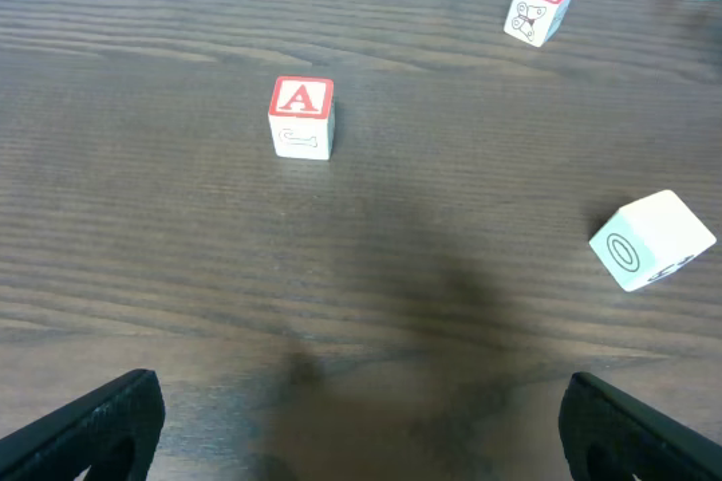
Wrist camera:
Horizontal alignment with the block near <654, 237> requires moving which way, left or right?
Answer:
Right for the block near <654, 237>.
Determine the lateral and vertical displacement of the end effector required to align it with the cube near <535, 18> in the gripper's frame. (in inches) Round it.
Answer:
The gripper should go 5 in right and 3 in up.
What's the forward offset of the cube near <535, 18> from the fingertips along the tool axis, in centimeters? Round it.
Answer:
About 25 cm along the axis.
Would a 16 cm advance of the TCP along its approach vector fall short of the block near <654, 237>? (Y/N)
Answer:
N
